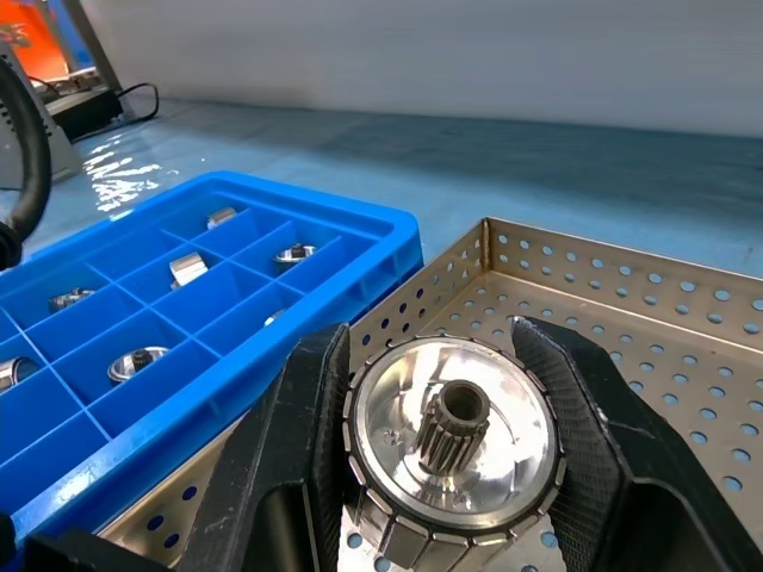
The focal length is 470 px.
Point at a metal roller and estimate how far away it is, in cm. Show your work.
Pixel: (453, 433)
Opposite edges: (349, 461), (559, 447)
Apparent span = √((559 − 349)² + (461 − 447)²) = 210 px
Physical span ≈ 3.4 cm
Distance from the camera = focal length × physical span ÷ apparent span = 470 × 3.4 ÷ 210 = 7.6 cm
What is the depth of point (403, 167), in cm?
47.9
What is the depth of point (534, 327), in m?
0.09
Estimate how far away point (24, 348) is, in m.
0.27
